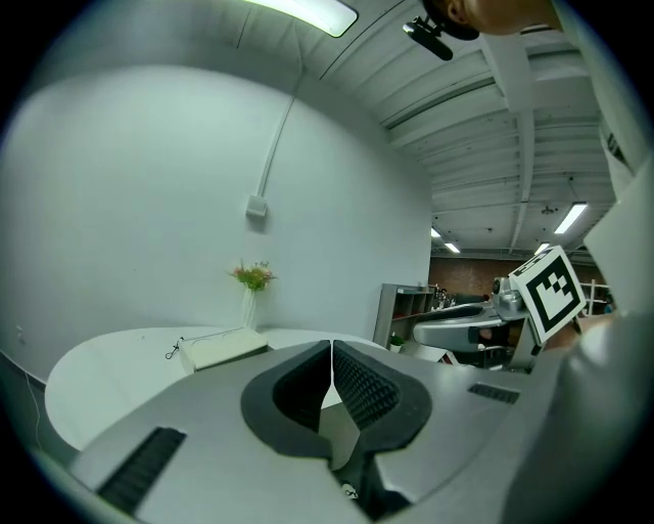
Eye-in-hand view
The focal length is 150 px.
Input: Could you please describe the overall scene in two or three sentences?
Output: The photo is a wide fisheye view of an indoor space with white walls and a pale ceiling fitted with bright light fixtures. A gripper with dark jaws occupies the foreground, and beyond it stands a white table holding a vase of flowers and a pale, flat, box-like object. On the right are a cube bearing a black-and-white marker pattern, shelving, and part of a person near the upper edge.
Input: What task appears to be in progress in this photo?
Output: Possibly handling items on a table with a gripper; the exact task is unclear.
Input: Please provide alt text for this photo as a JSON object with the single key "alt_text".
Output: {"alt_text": "Fisheye view from a gripper with dark jaws, facing a white table with a vase of flowers against a plain white wall."}
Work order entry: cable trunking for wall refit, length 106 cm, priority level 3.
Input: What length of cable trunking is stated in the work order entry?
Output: The stated length of the cable trunking is 106 cm.
Input: the depth at the box at (223, 348)? [inches] Just the number.
Output: 14.4
